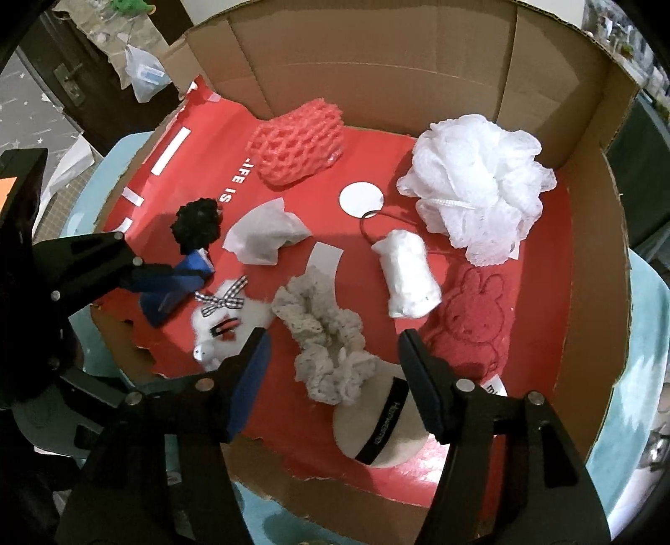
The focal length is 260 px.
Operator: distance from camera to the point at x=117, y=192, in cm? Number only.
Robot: 16.7
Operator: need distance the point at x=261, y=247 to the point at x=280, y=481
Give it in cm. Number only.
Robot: 13.8
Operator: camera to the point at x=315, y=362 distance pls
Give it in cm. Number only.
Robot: 11.7
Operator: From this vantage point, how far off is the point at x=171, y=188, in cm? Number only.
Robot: 20.1
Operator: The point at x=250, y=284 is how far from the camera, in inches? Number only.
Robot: 6.7
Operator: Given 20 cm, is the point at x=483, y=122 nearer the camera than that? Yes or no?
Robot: Yes.
